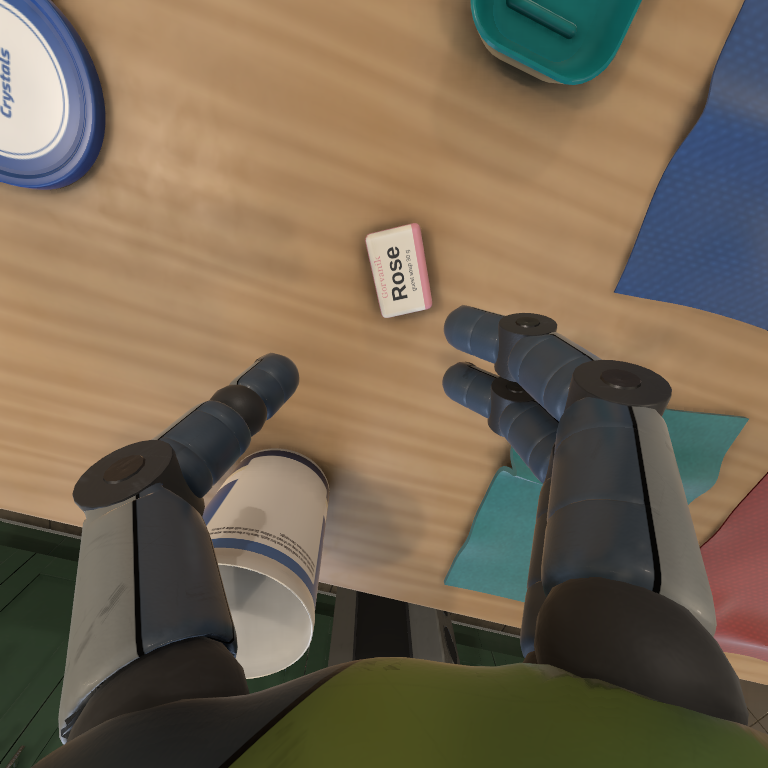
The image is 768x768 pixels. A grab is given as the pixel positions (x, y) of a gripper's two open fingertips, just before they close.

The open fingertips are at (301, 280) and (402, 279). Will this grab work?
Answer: No

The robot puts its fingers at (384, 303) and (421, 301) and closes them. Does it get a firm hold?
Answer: No

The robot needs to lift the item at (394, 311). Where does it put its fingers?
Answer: [[358, 281], [439, 262]]

